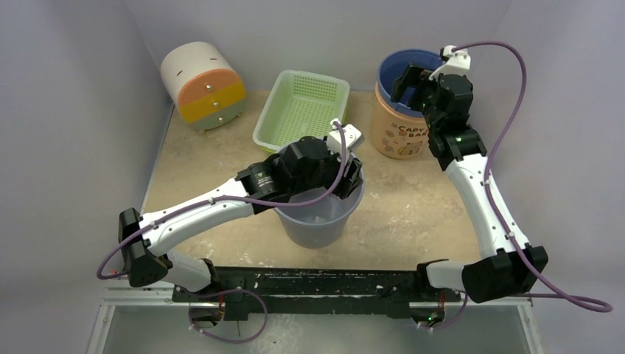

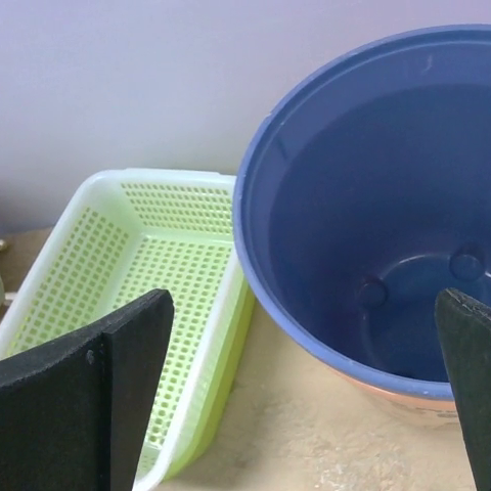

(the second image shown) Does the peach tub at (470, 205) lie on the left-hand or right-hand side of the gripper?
right

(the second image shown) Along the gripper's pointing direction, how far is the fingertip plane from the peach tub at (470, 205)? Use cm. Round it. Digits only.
23

